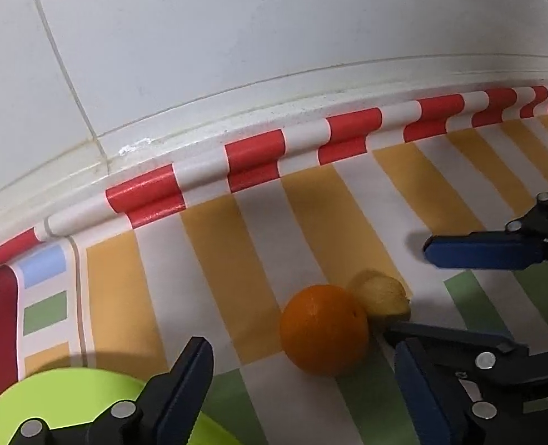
Q1. How far would I have to move to get from the point at x=314, y=136 to the point at x=205, y=262 in a straight line (centimeters)? Use a full sentence.
A1. As the crow flies, the point at x=314, y=136 to the point at x=205, y=262 is 10 centimeters.

Q2. Can you tell me which is farther away, the point at x=436, y=345 or the point at x=321, y=201? Use a full sentence.
A2. Comparing how far the point at x=436, y=345 and the point at x=321, y=201 are from the camera, the farther is the point at x=321, y=201.

Q3. what is distance of the point at x=489, y=185 to the camera
Use centimeters. Use a full sentence.
A3. The point at x=489, y=185 lies at roughly 21 centimeters from the camera.

Q4. How far off is the point at x=179, y=130 from whoever took this picture (centimeters)? Use a full sentence.
A4. Measured from the camera, the point at x=179, y=130 is 20 centimeters away.

Q5. Distance of the point at x=314, y=136 from camera < 30 centimeters? Yes or no?
A5. yes

Q6. Estimate the distance between the camera and the point at x=205, y=262. Use centimeters. Use a full sentence.
A6. As far as I can tell, the point at x=205, y=262 is 19 centimeters from the camera.

Q7. distance from camera to the point at x=18, y=244 (centimeters)? Use a full sentence.
A7. The point at x=18, y=244 lies at roughly 17 centimeters from the camera.

